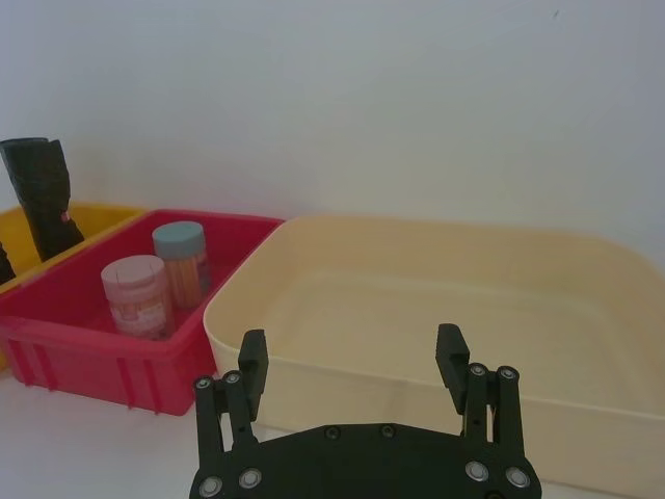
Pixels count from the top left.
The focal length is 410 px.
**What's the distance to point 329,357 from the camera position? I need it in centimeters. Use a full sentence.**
The image puts point 329,357 at a depth of 36.5 cm.

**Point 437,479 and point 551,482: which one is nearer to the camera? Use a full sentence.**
From the camera's viewpoint, the closer of point 437,479 and point 551,482 is point 437,479.

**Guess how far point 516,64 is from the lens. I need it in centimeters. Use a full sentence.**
The camera sees point 516,64 at a depth of 37.4 cm.

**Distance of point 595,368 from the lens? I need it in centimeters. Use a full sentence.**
The distance from the camera to point 595,368 comes out to 34.7 cm.

